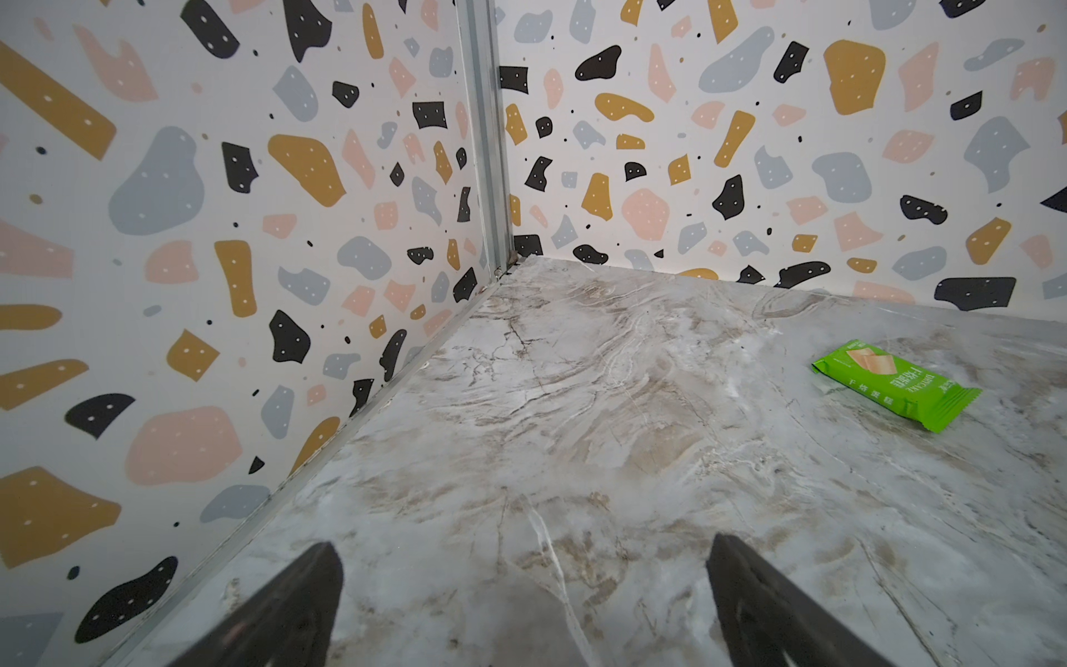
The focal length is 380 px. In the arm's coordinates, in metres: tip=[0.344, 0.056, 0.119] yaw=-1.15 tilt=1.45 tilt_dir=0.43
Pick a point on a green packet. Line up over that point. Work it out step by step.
Green packet: pixel (898, 384)
Spot straight below the gripper: below the image
Offset right in the image ≈ 0.268 m
Offset up in the image ≈ 0.161 m
Image right, in the arm's axes = (cos(yaw), sin(yaw)) = (cos(-1.15), sin(-1.15)) = (0.408, -0.913)
Image up, in the arm's axes = (-sin(yaw), cos(yaw)) = (0.913, 0.408)
Move = offset right × image right + offset up × image up = 0.268 × (0.408, -0.913) + 0.161 × (0.913, 0.408) = (0.256, -0.179) m
Target = tip + move = (0.344, 0.056) + (0.256, -0.179) = (0.600, -0.123) m
Length of the move = √(0.256² + (-0.179)²) = 0.312 m
Lined up already (within 0.02 m)? 0.312 ≥ 0.02, so no
